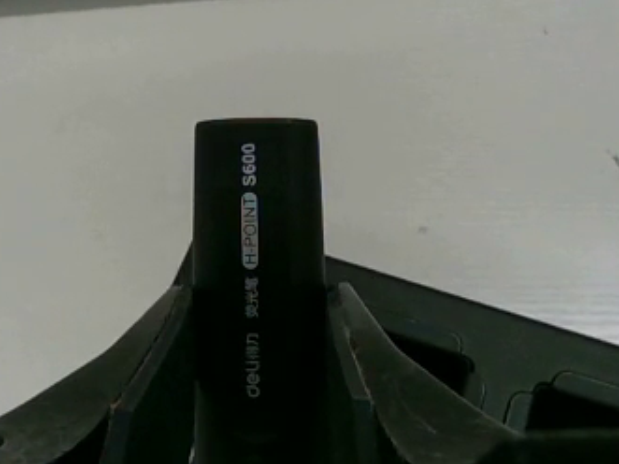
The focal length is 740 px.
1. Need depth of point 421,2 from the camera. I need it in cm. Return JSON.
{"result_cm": 39.6}
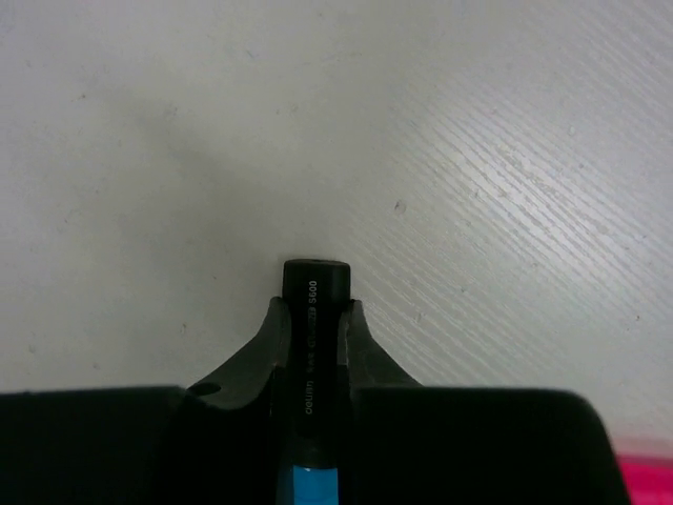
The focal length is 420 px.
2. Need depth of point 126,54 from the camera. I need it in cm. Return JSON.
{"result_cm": 14.6}
